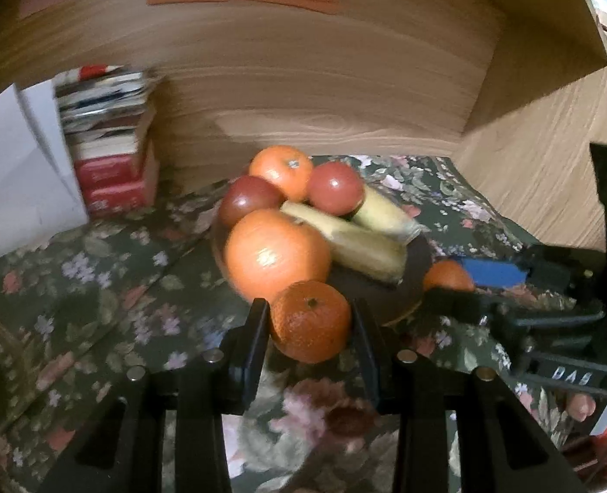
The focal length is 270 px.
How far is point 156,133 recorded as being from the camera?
10.18 inches

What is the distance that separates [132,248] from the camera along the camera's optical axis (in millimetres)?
176

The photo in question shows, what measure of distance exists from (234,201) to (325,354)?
12.9 centimetres

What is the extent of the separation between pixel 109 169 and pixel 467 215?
16.58 inches

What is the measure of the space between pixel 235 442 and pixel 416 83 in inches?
17.90

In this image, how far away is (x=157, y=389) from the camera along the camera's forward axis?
6.4cm

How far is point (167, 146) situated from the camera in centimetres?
27.6

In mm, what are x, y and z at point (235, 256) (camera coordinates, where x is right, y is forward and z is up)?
(-39, 151, -6)

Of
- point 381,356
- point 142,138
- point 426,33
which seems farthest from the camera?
point 426,33

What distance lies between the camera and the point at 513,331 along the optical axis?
0.09m

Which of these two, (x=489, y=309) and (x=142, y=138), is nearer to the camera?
(x=489, y=309)

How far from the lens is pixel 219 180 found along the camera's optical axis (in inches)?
11.88

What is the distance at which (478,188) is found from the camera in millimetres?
408

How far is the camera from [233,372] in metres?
0.07

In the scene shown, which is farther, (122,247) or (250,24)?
(250,24)

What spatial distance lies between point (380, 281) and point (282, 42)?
267 mm

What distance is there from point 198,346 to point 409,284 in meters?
0.17

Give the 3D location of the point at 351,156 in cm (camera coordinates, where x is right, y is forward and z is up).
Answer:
(6.7, 35.7, 12.7)

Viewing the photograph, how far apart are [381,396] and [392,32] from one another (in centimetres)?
37.8

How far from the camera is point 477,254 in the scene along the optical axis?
0.27 metres

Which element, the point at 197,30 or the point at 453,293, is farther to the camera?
the point at 197,30

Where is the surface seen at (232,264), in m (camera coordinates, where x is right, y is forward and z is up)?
(-0.041, 0.152, -0.011)

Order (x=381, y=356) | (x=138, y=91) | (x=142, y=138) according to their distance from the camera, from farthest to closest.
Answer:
(x=142, y=138), (x=138, y=91), (x=381, y=356)
